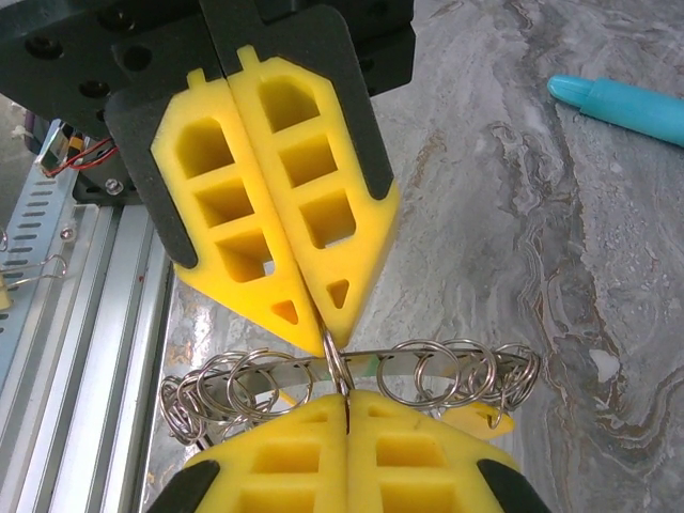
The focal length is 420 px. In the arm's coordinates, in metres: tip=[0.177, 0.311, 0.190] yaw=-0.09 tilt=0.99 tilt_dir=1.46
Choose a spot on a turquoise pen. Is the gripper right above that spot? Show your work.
Turquoise pen: pixel (649, 112)
Going straight down, the gripper lands at: (340, 473)
Offset right in the image: about 0.265 m
Offset up in the image: about 0.264 m
Image right, in the arm's axes = (cos(yaw), sin(yaw)) = (cos(-0.09), sin(-0.09)) = (0.996, -0.090)
Image up, in the arm's axes = (-sin(yaw), cos(yaw)) = (0.090, 0.996)
Move = offset right * image right + offset up * image up = 0.265 * (0.996, -0.090) + 0.264 * (0.090, 0.996) = (0.288, 0.239) m
New position = tip + move = (0.177, 0.311) + (0.288, 0.239) = (0.465, 0.550) m
Length of the move = sqrt(0.288^2 + 0.239^2) = 0.374 m
Lined up (within 0.02 m)? 0.374 >= 0.02, so no
